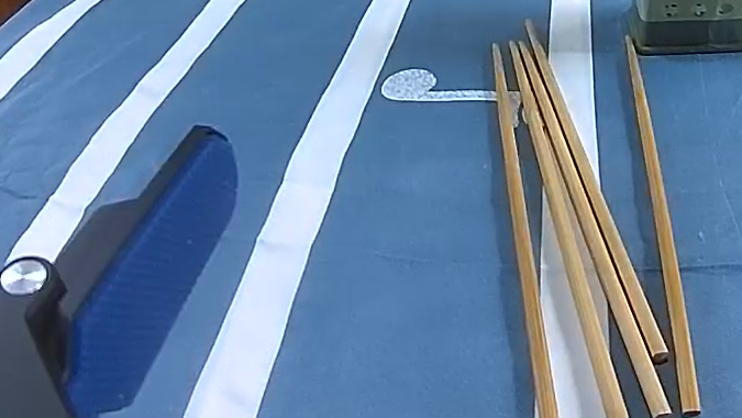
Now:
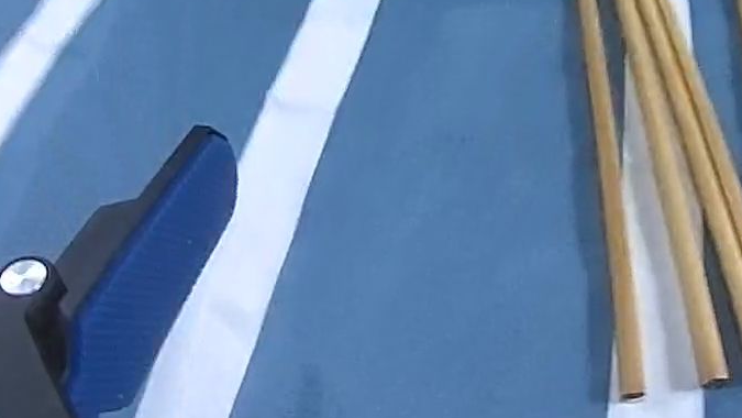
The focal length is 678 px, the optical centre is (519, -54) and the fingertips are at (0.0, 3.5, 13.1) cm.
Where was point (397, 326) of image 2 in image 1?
[365, 400]
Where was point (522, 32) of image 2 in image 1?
[458, 177]
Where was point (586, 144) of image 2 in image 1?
[510, 259]
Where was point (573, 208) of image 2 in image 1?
[501, 307]
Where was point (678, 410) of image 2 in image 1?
out of view
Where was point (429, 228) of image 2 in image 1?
[387, 328]
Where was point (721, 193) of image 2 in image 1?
[622, 286]
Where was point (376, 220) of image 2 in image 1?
[346, 325]
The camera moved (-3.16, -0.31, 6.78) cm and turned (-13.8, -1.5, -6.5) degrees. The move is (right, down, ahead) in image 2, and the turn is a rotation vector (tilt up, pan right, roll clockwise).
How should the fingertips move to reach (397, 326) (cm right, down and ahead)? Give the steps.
In image 1: (365, 400)
Lens distortion: too large to triangulate
Estimated depth ≈ 17.1 cm
Right of the camera ≈ -3.5 cm
Down from the camera ≈ 11.0 cm
From the fingertips = (right, down, depth) − fingertips = (-3.5, 11.0, 17.1) − (0.0, 3.5, 13.1) = (-3.5, 7.5, 4.0) cm
Would closing now pinch that exact spot? no
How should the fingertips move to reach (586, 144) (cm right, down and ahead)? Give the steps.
In image 1: (510, 259)
Lens distortion: too large to triangulate
Estimated depth ≈ 23.1 cm
Right of the camera ≈ 2.4 cm
Down from the camera ≈ 7.0 cm
From the fingertips = (right, down, depth) − fingertips = (2.4, 7.0, 23.1) − (0.0, 3.5, 13.1) = (2.4, 3.5, 10.0) cm
Would closing now pinch that exact spot? no
